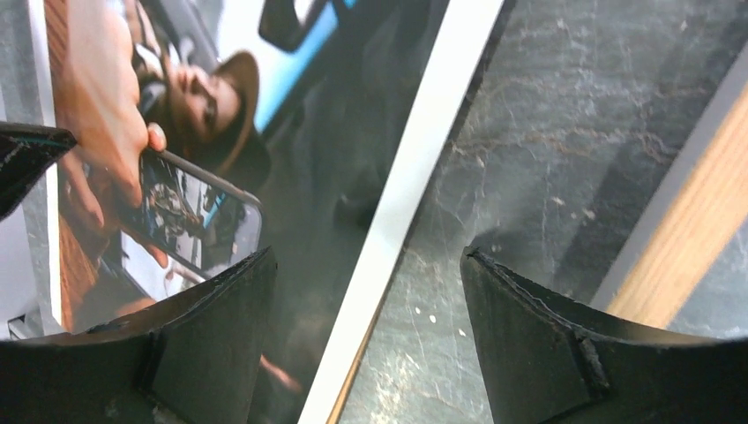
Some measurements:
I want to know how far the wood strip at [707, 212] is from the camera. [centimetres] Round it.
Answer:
11 cm.
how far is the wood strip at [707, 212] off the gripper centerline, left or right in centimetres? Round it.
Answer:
Right: 10 cm.
